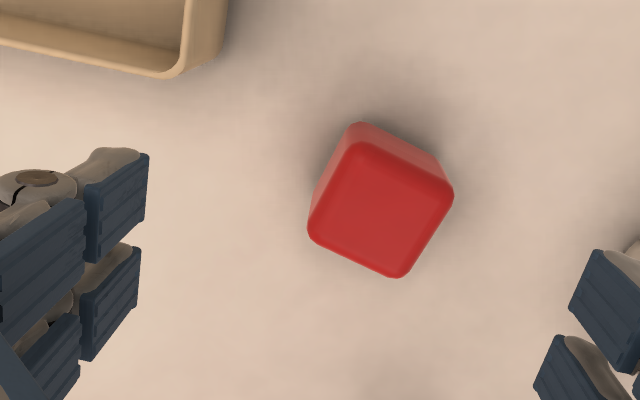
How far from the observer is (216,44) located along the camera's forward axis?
0.726 feet

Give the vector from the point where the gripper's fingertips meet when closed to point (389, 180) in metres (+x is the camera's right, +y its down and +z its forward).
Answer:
(0.018, -0.029, 0.058)

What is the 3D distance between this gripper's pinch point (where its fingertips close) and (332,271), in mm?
132

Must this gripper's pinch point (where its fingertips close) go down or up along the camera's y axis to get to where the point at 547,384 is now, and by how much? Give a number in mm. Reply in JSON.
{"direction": "down", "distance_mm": 31}

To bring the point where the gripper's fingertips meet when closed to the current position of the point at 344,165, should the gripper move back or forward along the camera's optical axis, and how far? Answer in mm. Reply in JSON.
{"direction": "forward", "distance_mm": 60}

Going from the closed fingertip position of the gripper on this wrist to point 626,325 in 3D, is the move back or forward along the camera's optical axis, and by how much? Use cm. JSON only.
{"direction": "back", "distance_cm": 2.7}

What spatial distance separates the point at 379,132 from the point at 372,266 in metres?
0.059

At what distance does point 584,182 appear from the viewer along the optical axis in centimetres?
25.3

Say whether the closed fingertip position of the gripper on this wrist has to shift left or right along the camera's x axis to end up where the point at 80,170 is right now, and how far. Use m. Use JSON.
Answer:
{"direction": "left", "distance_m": 0.064}

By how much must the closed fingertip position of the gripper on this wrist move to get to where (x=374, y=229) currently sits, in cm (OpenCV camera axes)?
(1.3, -1.0, 6.6)

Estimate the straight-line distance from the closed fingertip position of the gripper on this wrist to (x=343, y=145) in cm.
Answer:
8.6

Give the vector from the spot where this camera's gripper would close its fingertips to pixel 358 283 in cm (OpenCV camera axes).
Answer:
(1.1, 2.3, 13.3)

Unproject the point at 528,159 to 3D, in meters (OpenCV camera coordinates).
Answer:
(0.100, -0.019, 0.250)

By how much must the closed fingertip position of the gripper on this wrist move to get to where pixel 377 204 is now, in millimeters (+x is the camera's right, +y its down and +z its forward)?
(14, -20, 62)

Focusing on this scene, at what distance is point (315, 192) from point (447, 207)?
62mm

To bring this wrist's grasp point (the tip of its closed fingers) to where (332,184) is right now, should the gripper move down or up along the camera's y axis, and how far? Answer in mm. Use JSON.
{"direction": "up", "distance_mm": 28}

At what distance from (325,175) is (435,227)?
54 millimetres

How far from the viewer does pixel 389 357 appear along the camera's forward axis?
0.296m

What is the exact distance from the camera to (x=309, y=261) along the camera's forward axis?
0.907ft

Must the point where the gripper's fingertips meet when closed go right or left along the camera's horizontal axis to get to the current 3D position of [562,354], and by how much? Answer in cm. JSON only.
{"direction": "right", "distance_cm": 5.7}
